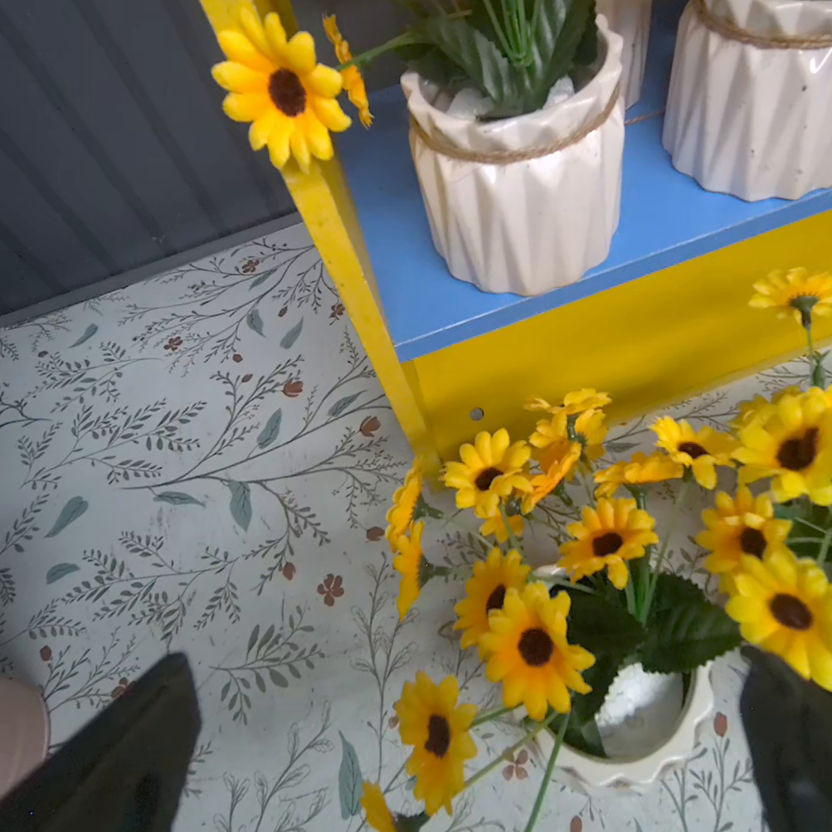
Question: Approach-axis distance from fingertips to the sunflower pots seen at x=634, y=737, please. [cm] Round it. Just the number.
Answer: 7

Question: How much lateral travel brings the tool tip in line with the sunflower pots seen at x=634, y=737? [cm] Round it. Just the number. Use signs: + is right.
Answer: 7

